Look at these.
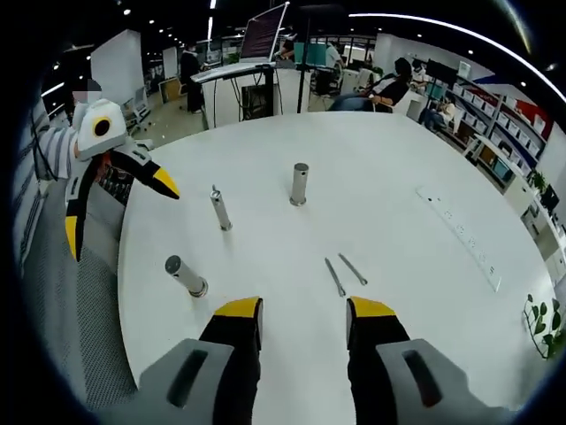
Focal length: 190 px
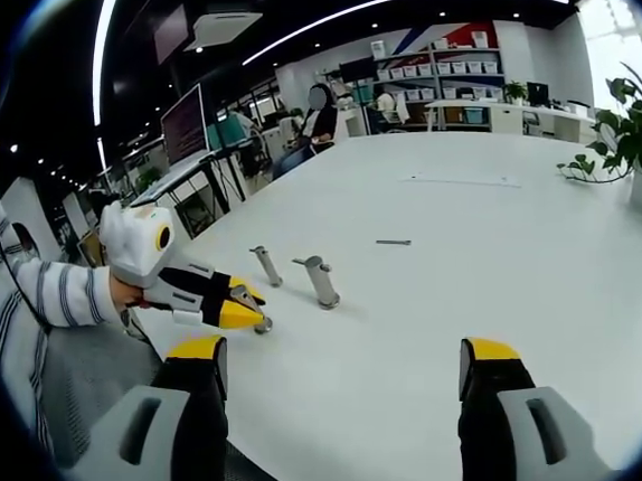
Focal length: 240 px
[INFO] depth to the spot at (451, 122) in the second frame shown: 157 in
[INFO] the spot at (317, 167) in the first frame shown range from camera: 14 in
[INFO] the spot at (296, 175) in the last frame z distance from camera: 31 in
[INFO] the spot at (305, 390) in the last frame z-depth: 7 in
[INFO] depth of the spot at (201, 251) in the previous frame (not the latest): 9 in
